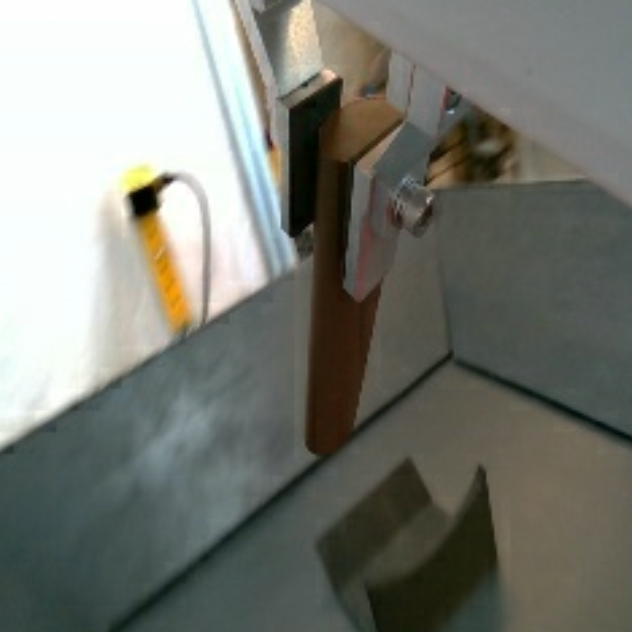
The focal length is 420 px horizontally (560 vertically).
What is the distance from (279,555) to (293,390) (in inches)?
6.53

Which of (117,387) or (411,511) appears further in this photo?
(117,387)

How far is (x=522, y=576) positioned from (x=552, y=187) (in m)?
0.374

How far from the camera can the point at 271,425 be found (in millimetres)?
540

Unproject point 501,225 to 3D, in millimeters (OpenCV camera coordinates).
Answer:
(261, -96, 602)

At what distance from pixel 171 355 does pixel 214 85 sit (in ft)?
1.012

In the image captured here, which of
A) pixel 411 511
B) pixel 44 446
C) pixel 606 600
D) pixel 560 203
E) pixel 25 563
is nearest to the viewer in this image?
pixel 606 600

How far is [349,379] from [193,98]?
547 mm

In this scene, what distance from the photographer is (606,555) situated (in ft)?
1.096

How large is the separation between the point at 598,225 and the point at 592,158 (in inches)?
19.98

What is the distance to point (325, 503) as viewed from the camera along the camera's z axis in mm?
481

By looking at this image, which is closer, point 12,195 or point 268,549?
point 268,549

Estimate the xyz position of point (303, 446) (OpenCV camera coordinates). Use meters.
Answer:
(-0.015, 0.125, 0.534)

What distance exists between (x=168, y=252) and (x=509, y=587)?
510 millimetres

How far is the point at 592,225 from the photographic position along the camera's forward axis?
48.7 cm

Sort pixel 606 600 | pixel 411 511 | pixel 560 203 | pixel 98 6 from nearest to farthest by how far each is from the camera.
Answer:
pixel 606 600
pixel 411 511
pixel 560 203
pixel 98 6

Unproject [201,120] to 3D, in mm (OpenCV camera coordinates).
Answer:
(-172, -220, 633)

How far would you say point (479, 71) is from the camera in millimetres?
69

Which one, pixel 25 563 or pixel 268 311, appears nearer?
pixel 25 563

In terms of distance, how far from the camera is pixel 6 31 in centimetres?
53.2

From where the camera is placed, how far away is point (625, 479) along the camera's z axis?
37.8 cm

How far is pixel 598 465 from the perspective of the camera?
0.398 metres

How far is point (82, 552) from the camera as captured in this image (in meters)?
0.454
